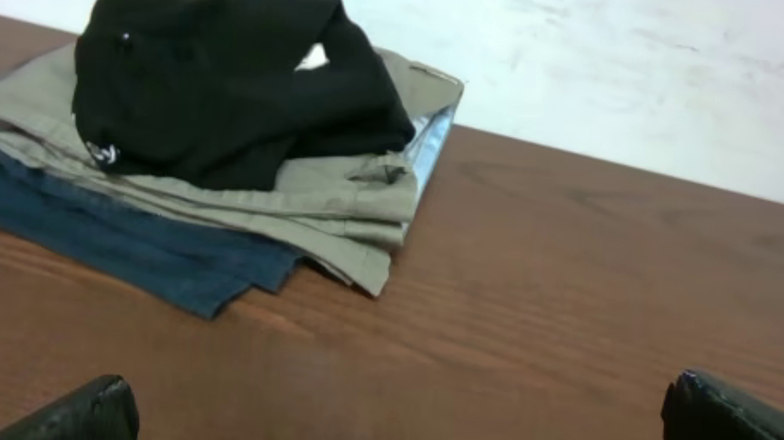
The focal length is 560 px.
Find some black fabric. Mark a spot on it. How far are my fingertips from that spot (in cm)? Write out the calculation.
Where the fingertips would meet: pixel (396, 403), depth ≈ 9.5 cm
Black fabric: pixel (198, 107), depth ≈ 33.4 cm
Ahead = object depth - fingertip depth = 33.4 - 9.5 = 23.9 cm
Right of the fingertips ≈ -12.1 cm
Down from the fingertips ≈ -9.3 cm
Straight-line distance = √(ahead² + right² + down²) = √(23.9² + (-12.1)² + (-9.3)²) = 28.4 cm
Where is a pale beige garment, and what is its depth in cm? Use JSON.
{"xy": [336, 210], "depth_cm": 33.6}
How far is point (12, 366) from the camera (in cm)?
26.1
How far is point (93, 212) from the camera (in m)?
0.327
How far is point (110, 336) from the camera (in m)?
0.288
